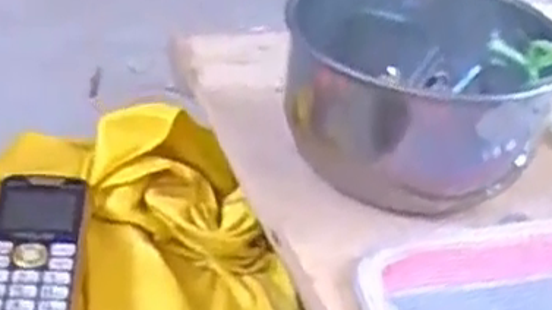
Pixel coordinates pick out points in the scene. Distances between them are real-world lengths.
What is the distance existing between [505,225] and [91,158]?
0.878 ft

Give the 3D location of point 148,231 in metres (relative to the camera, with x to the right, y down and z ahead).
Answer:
(-0.081, 0.049, 0.583)

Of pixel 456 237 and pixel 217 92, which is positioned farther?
pixel 217 92

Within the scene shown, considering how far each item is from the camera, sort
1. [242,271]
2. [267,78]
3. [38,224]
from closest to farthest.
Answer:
[38,224]
[242,271]
[267,78]

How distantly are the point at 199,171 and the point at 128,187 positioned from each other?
0.172ft

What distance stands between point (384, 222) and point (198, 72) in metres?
0.182

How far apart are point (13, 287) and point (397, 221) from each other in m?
0.215

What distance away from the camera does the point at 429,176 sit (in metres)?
0.536

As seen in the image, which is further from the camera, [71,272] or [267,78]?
[267,78]

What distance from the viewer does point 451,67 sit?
2.027ft

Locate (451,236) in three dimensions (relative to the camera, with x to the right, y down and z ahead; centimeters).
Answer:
(9.7, 4.5, 51.0)

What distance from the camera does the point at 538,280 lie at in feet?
1.611

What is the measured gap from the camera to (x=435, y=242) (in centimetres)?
50.5

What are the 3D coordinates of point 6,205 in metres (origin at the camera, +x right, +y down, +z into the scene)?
(-0.163, 0.031, 0.551)

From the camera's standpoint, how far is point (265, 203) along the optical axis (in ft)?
1.924

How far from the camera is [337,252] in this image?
49.4 cm

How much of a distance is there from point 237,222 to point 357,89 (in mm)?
130

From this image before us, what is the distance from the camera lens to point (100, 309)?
52.1cm

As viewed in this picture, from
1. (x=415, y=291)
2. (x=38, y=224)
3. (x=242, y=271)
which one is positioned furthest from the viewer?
(x=242, y=271)

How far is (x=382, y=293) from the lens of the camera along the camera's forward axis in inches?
18.19

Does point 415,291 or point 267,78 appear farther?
point 267,78

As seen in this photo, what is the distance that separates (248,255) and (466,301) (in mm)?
169

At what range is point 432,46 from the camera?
62.5cm
